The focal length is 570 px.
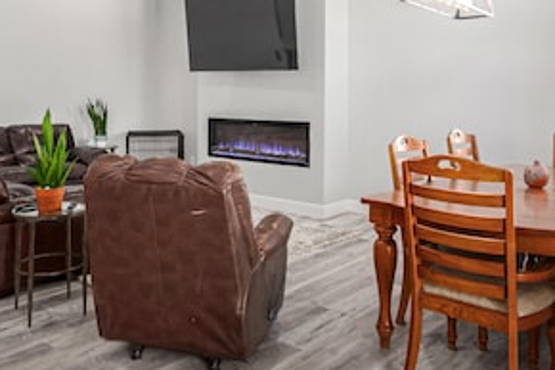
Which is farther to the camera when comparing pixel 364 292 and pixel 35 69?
pixel 35 69

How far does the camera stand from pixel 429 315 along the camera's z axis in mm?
3655

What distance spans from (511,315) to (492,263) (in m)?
0.20

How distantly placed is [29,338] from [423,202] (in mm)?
2134

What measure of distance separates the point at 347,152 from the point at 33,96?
381 centimetres

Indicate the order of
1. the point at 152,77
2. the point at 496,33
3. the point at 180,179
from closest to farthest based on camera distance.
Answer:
the point at 180,179 → the point at 496,33 → the point at 152,77

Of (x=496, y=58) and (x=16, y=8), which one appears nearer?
(x=496, y=58)

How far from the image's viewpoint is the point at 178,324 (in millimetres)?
2737

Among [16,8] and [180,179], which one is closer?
[180,179]

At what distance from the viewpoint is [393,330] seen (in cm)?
327

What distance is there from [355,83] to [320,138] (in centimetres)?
75

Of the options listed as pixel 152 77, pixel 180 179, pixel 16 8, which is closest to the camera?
pixel 180 179

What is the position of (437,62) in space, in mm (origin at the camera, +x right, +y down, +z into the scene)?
(1514, -1191, 5504)

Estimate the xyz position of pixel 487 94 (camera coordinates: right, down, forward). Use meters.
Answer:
(1.87, -0.84, 5.27)

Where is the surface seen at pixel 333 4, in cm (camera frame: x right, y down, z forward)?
(58, -187, 578)

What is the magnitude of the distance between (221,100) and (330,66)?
1553 millimetres

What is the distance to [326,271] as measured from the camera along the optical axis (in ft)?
14.2

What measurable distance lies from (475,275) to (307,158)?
3.47m

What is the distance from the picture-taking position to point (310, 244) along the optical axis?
501 cm

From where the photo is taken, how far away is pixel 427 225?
8.69 ft

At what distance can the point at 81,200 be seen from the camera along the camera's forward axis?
397 centimetres

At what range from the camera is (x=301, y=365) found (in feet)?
9.51

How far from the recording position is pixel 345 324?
133 inches
